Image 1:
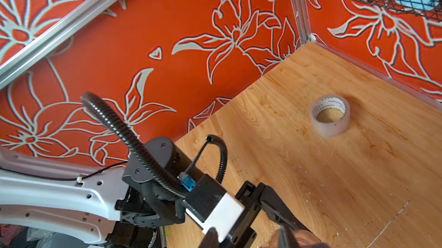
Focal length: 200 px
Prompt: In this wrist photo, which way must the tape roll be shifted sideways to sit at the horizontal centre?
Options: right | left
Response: left

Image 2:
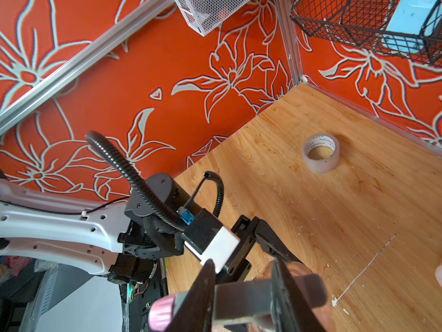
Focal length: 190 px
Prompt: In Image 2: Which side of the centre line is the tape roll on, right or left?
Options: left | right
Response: right

